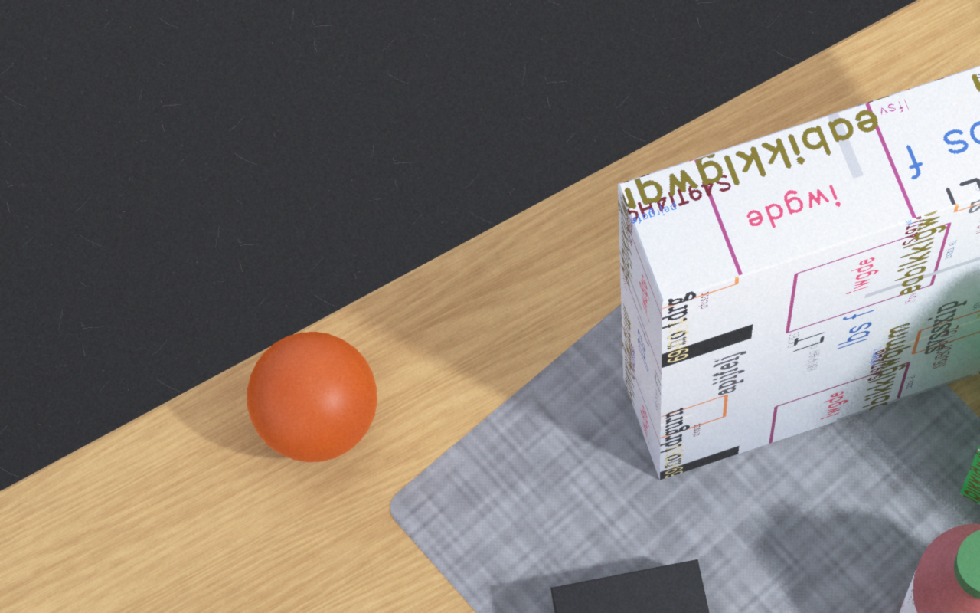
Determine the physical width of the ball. About 0.07m.
